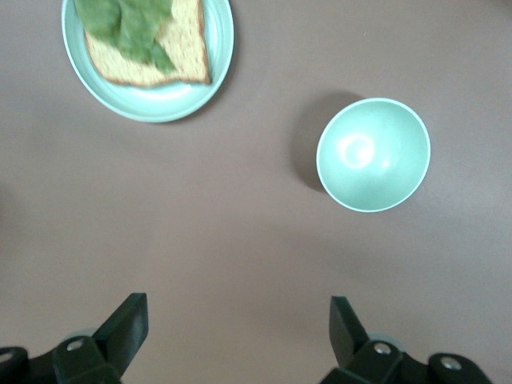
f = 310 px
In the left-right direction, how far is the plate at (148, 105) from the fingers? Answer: 0.129 m to the left
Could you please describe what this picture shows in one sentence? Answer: A robot gripper's two black fingers are over a greyish-brown surface that holds an empty light turquoise bowl and a matching plate with a slice of bread topped with something green and leafy.
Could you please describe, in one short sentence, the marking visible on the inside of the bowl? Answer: There is a bright, whitish reflection of light on the inside of the bowl.
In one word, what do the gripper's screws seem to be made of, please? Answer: Metal
